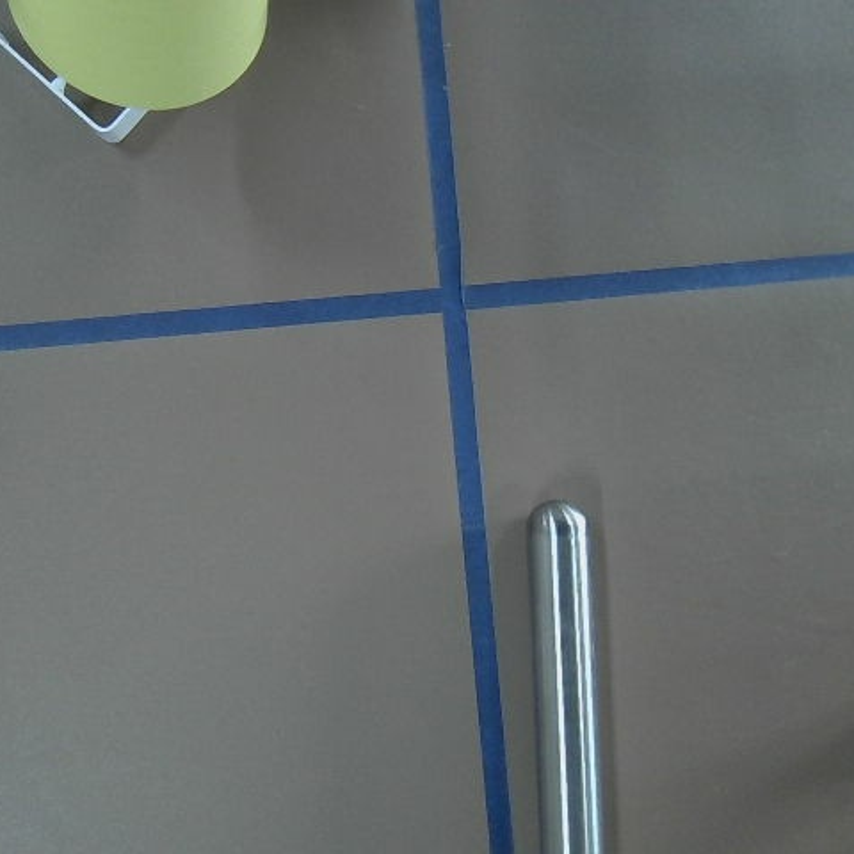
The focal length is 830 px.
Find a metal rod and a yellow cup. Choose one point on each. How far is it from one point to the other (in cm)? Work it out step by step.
Metal rod: at (568, 774), depth ≈ 32.9 cm
Yellow cup: at (153, 54), depth ≈ 22.3 cm
Gap across the image ≈ 27.5 cm
Depth gap = 32.9 - 22.3 = 10.6 cm
Straight-line distance = √(gap across the image² + depth gap²) = √(27.5² + 10.6²) = 29.5 cm
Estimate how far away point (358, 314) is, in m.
0.328
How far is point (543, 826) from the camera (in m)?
0.336
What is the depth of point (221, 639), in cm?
32.8
